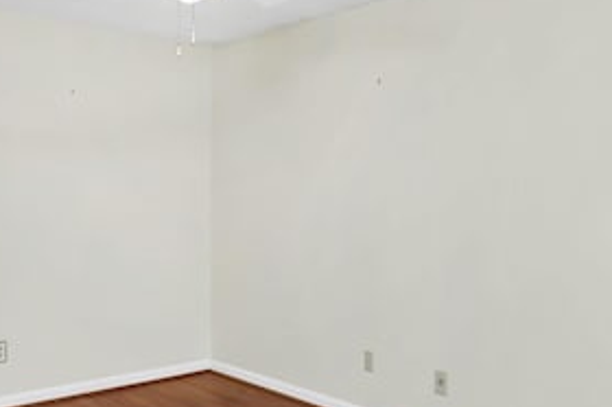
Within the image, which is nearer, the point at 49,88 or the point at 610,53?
the point at 610,53

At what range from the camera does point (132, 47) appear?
5.03 m

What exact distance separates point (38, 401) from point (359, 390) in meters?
2.03

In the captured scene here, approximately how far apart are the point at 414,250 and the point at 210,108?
2.14m

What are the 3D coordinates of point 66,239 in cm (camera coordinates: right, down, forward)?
(-158, 24, 472)

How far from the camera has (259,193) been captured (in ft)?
16.7

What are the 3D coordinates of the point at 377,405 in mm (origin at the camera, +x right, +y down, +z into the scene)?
(405, 1177, 4293)

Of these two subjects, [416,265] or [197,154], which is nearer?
[416,265]

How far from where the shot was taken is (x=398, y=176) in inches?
165

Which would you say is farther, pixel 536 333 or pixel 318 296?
pixel 318 296

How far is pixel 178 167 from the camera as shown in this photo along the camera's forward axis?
5326 mm

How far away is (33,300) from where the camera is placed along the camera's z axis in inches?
180

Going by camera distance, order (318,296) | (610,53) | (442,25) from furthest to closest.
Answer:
1. (318,296)
2. (442,25)
3. (610,53)

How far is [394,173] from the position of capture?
4.21 metres

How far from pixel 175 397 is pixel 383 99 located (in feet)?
7.69

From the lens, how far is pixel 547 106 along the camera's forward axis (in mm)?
3526

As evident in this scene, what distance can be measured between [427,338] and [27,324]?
8.13ft

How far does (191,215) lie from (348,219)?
4.74 ft

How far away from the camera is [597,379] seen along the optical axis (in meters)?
3.35

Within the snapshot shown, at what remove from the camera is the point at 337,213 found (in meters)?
4.56

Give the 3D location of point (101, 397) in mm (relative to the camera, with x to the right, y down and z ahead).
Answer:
(-1356, 1277, 4765)

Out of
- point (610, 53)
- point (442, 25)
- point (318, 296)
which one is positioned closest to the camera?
point (610, 53)

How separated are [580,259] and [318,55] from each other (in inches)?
82.5
